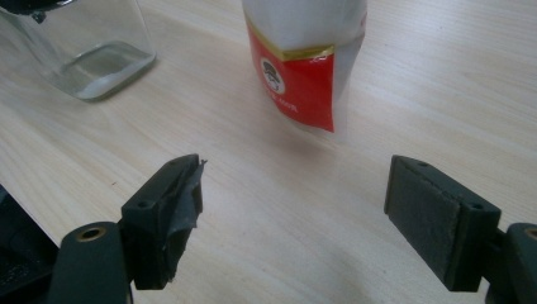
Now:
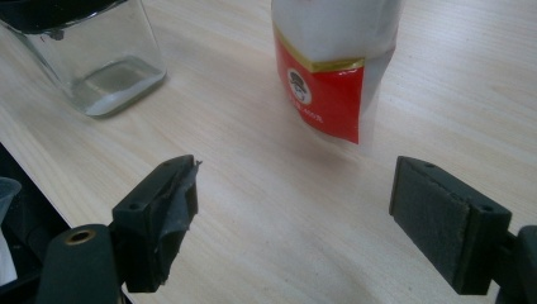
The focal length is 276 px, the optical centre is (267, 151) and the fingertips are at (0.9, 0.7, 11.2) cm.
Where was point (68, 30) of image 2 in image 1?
[54, 12]
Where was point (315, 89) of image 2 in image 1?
[288, 78]
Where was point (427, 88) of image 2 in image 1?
[401, 75]
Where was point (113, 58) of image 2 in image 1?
[99, 43]
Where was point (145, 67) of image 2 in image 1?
[133, 51]
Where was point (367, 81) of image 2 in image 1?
[338, 69]
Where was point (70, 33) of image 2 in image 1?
[56, 15]
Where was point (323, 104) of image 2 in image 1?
[297, 93]
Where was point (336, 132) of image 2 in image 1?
[311, 121]
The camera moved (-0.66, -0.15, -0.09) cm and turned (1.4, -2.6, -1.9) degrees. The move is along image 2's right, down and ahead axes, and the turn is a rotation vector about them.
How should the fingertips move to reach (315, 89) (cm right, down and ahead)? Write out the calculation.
Same point in image 1: (288, 78)
Lens distortion: small, but there's too little parallax to triangulate reliably
Depth ≈ 13.6 cm
Right of the camera = (x - centre x) × depth / focal length = (315 - 267) × 13.6 / 276 = 2.4 cm
Down from the camera = (y - centre y) × depth / focal length = (89 - 151) × 13.6 / 276 = -3.1 cm
Offset = (right, down, depth) - fingertips = (2.4, -3.1, 13.6) - (0.9, 0.7, 11.2) = (1.5, -3.8, 2.4) cm
Is that point where the fingertips would close? no
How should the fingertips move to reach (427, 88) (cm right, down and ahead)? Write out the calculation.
Same point in image 1: (401, 75)
Lens distortion: small
Corrected for the turn = (401, 75) rotated by (-1.4, 2.6, 1.9) degrees = (418, 85)
Disparity in x = 418 - 427 = -9 px, too small to triangulate
Depth ≈ 20.2 cm
Right of the camera = (x - centre x) × depth / focal length = (427 - 267) × 20.2 / 276 = 11.7 cm
Down from the camera = (y - centre y) × depth / focal length = (88 - 151) × 20.2 / 276 = -4.6 cm
Offset = (right, down, depth) - fingertips = (11.7, -4.6, 20.2) - (0.9, 0.7, 11.2) = (10.8, -5.3, 9.0) cm
Is that point where the fingertips would close? no
